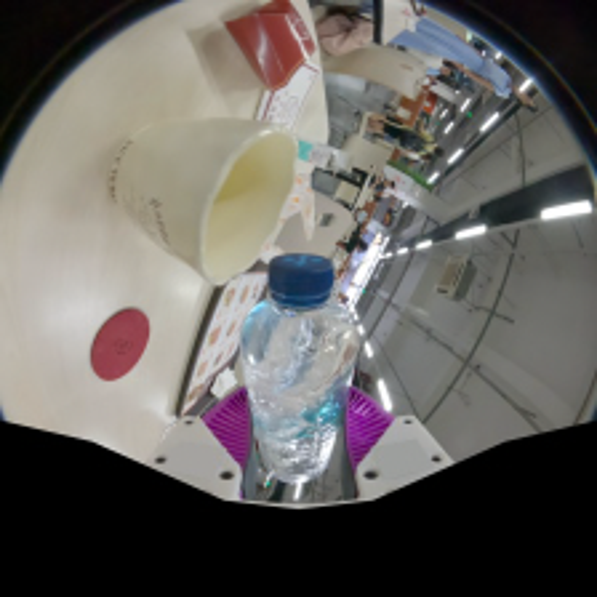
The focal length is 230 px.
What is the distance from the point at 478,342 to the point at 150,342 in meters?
4.262

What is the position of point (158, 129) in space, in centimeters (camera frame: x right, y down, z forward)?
(-7.6, -9.0, 8.0)

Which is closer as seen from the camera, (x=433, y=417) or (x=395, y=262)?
(x=433, y=417)

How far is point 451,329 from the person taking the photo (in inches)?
154.59

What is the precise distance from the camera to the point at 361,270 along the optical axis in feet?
24.953

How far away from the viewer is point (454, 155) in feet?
15.155

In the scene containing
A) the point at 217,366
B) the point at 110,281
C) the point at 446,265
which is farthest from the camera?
the point at 446,265

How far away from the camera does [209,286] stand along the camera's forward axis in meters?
0.333

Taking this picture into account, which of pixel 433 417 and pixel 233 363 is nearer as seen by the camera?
pixel 233 363

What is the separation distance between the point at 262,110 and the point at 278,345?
0.253 meters

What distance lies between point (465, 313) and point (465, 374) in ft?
4.218

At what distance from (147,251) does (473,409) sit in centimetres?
400.6

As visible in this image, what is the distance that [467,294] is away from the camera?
3.772 metres

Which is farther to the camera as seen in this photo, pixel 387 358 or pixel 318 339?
pixel 387 358

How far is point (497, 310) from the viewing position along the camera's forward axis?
2788 mm

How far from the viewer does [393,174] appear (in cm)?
573.9

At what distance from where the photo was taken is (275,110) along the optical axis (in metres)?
0.215

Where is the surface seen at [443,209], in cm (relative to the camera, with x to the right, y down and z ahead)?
(427.9, -261.9, 558.8)

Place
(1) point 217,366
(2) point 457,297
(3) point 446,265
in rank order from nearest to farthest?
(1) point 217,366 < (2) point 457,297 < (3) point 446,265

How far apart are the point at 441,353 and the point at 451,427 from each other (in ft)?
5.421

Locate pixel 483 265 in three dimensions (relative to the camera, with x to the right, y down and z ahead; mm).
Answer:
(3610, -629, 3457)

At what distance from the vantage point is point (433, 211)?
18.908 ft

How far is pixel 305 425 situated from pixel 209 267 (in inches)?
3.57
